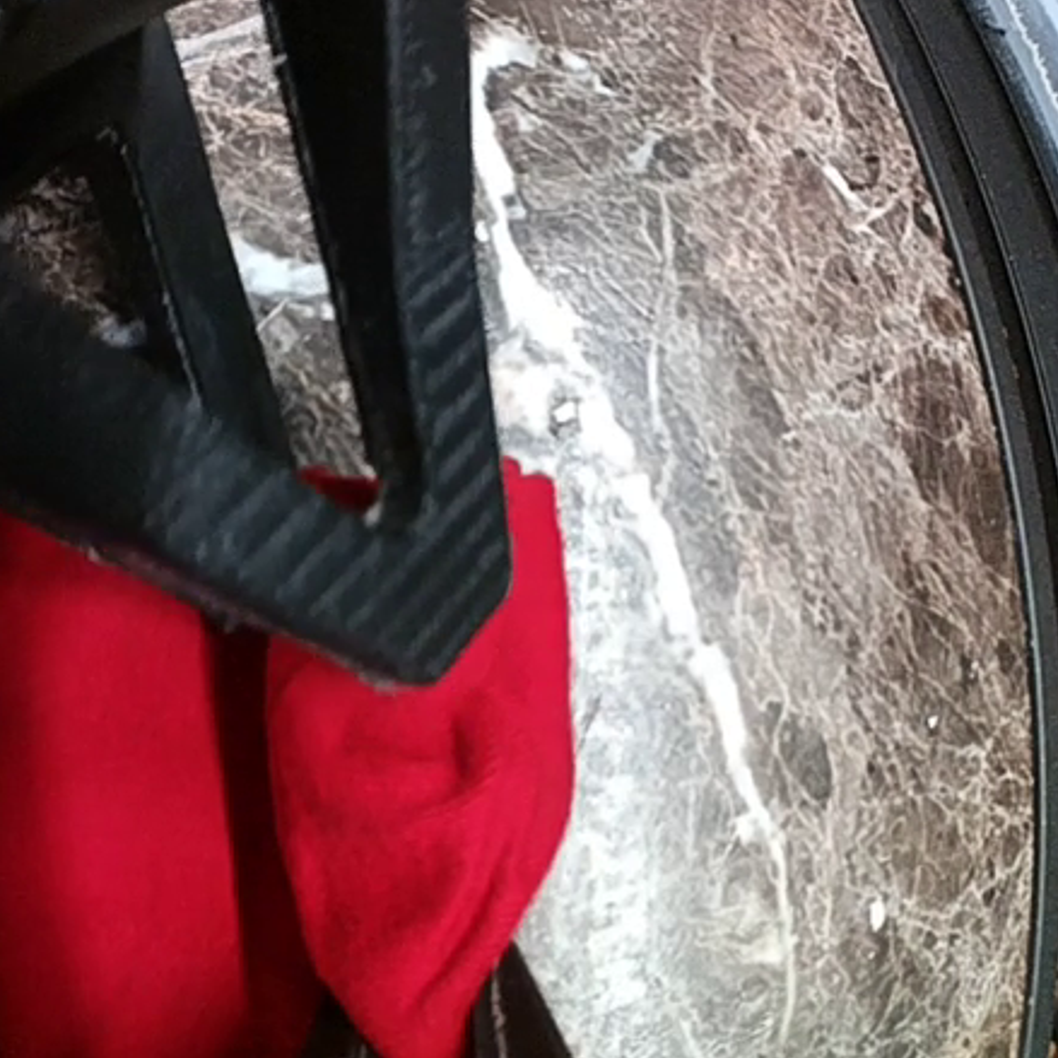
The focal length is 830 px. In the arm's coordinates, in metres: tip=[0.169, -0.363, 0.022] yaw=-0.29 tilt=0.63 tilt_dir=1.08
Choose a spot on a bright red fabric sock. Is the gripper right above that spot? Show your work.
Bright red fabric sock: pixel (49, 912)
Spot straight below the gripper: (429, 967)
Error right in the image ≈ -0.047 m
Error up in the image ≈ 0.006 m
Image right, in the arm's axes = (cos(yaw), sin(yaw)) = (cos(-0.29), sin(-0.29)) = (0.958, -0.286)
Image up, in the arm's axes = (-sin(yaw), cos(yaw)) = (0.286, 0.958)
Move = error right × image right + error up × image up = -0.047 × (0.958, -0.286) + 0.006 × (0.286, 0.958) = (-0.043, 0.019) m
Goal = tip + move = (0.169, -0.363) + (-0.043, 0.019) = (0.126, -0.344) m
Distance to move = √((-0.043)² + 0.019²) = 0.047 m
Lined up (within 0.02 m)? 0.047 ≥ 0.02, so no
